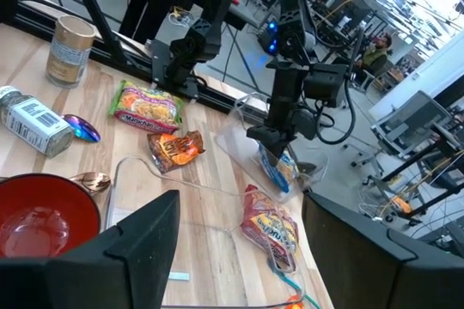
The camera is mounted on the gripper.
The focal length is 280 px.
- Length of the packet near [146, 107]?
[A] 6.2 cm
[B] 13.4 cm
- [B] 13.4 cm
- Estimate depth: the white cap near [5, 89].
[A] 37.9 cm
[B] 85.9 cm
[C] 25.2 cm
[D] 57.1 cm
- [A] 37.9 cm
